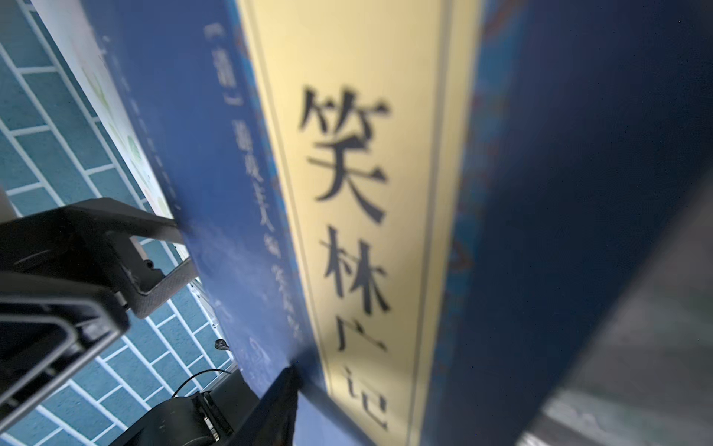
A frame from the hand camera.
Say which is nearer to the lens: the spot at pixel (180, 322) or the spot at pixel (270, 142).
A. the spot at pixel (180, 322)
B. the spot at pixel (270, 142)
B
Give me the depth of the spot at pixel (624, 365).
A. 1.1 centimeters
B. 3.0 centimeters
C. 1.8 centimeters
D. 4.8 centimeters
D
Looking at this photo, what's the depth of the spot at pixel (167, 88)?
A. 3.1 centimeters
B. 13.4 centimeters
C. 1.5 centimeters
D. 6.4 centimeters
D
Give the depth of the spot at pixel (569, 421) relative to the camera.
A. 25.4 centimeters
B. 3.1 centimeters
C. 12.7 centimeters
D. 6.3 centimeters
D
